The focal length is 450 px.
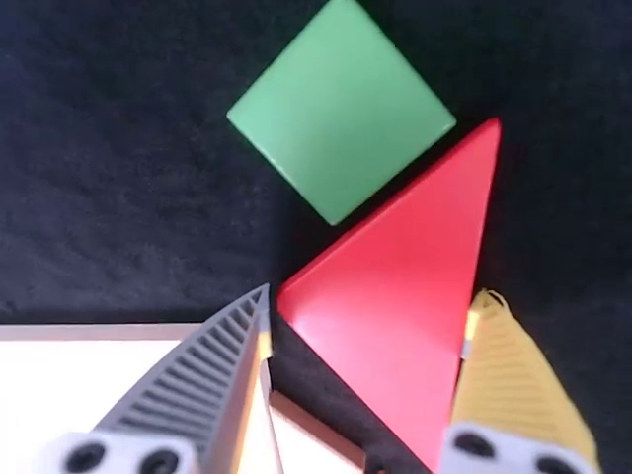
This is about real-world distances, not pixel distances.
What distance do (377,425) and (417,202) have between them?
7.3 centimetres

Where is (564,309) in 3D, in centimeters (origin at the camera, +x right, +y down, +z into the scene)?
(6.4, 1.9, 11.2)

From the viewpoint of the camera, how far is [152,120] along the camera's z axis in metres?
0.11

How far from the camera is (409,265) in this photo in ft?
0.35

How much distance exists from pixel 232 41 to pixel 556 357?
0.370ft

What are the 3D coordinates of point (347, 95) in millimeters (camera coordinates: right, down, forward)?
(9, -28, 94)

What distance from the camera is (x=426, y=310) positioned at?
0.11 metres

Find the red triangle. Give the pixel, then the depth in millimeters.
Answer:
(395, 316), 112 millimeters

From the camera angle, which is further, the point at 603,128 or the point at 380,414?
the point at 380,414

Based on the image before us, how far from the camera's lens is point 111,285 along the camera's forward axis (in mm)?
132

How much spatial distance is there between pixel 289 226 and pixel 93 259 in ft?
0.19

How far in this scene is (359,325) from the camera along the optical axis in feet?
0.38

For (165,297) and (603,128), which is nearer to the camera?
(603,128)

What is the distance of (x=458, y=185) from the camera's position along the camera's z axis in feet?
0.32

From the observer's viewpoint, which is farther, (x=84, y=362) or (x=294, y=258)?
(x=84, y=362)

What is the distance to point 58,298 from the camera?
13.7cm

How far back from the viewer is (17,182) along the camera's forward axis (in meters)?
0.12

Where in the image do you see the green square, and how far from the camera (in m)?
(341, 118), 0.096 m

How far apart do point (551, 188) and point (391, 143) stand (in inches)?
1.55
